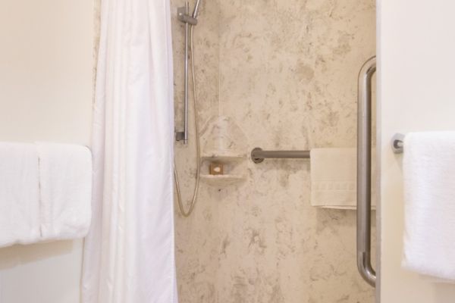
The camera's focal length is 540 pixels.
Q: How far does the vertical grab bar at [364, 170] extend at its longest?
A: 0.66 metres.
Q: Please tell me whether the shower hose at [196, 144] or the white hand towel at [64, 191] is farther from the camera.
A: The shower hose.
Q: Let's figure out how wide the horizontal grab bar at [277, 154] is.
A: 0.03 metres.
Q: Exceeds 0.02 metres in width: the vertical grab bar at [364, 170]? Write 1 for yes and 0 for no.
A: 1
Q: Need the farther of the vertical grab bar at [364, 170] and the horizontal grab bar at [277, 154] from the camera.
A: The horizontal grab bar.
